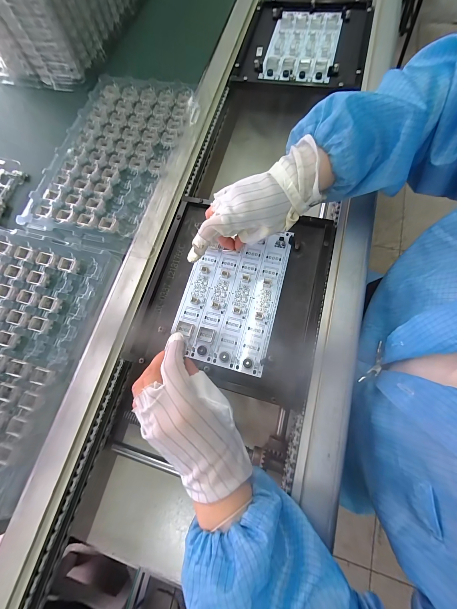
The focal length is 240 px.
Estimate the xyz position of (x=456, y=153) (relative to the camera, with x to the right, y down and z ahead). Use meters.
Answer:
(0.235, -0.156, 0.250)

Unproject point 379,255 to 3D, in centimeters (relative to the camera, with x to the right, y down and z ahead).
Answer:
(71.4, -23.2, 115.1)

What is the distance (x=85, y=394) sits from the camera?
12.00 inches

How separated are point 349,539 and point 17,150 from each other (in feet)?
4.701

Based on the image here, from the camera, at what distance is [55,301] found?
335 mm

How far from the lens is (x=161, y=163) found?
0.390m

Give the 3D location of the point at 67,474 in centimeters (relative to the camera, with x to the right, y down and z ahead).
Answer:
(-19.0, 20.0, 28.5)

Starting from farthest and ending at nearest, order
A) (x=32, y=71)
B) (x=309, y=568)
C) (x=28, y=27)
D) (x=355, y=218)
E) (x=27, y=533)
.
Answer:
(x=32, y=71)
(x=28, y=27)
(x=355, y=218)
(x=27, y=533)
(x=309, y=568)

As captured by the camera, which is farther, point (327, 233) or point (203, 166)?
point (203, 166)

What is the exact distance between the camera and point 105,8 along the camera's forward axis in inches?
19.12

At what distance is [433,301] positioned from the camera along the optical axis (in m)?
0.241

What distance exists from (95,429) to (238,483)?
0.663ft

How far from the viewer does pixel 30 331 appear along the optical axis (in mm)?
326

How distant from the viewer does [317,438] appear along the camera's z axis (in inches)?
10.58

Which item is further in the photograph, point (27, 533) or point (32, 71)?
point (32, 71)

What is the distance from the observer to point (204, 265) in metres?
0.352

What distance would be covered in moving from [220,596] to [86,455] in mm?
218

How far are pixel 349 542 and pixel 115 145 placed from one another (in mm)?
1336

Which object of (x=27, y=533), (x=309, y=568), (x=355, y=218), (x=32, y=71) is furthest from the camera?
(x=32, y=71)

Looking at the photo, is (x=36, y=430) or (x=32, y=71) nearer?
(x=36, y=430)

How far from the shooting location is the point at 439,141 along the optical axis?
0.255 m

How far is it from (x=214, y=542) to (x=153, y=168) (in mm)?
462

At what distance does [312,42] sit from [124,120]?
0.400m
